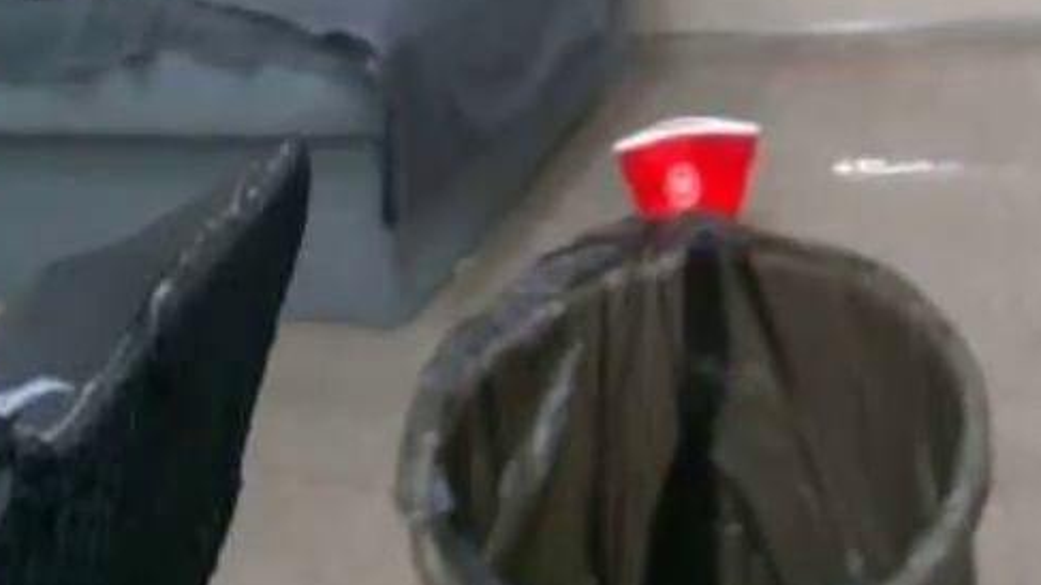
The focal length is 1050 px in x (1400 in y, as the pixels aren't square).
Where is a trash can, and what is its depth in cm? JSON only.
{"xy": [697, 464], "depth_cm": 57.4}
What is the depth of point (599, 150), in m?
1.38
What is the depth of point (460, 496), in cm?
47.1
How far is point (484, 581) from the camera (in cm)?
38.0
